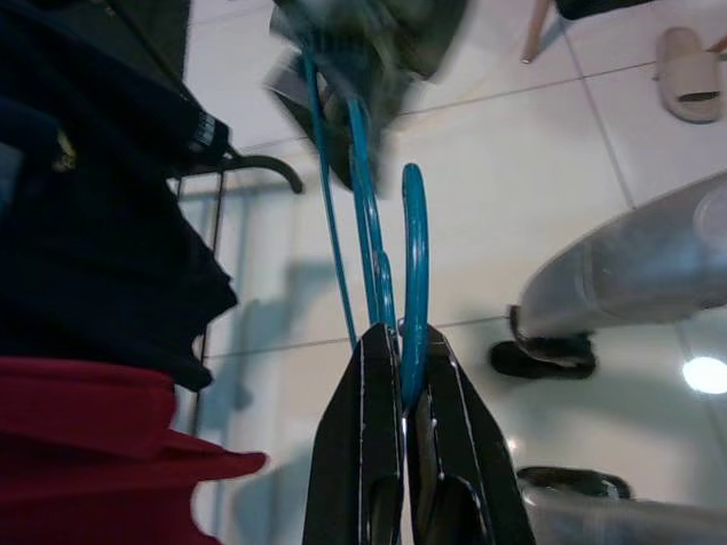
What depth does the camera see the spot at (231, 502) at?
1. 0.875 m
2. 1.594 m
1
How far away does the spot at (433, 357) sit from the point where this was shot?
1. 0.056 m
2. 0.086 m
2
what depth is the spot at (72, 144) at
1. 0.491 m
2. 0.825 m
1
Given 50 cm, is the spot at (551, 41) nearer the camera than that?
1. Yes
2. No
2
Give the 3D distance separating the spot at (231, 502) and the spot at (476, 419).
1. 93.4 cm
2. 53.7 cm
1
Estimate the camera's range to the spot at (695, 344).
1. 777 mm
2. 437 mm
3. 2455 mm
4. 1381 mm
1
